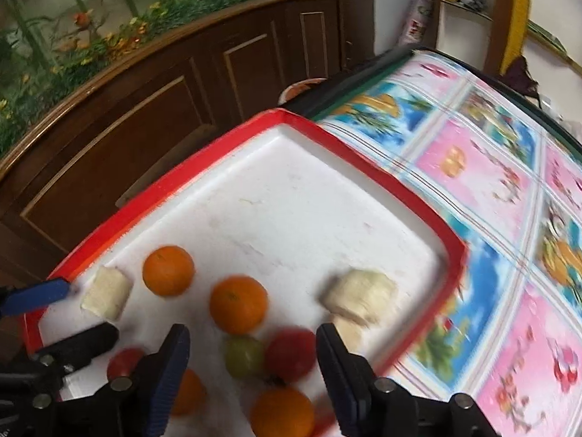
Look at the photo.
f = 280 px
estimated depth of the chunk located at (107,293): 7 inches
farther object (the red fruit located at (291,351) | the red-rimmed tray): The red-rimmed tray
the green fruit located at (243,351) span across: 1 inch
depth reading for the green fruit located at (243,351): 6 inches
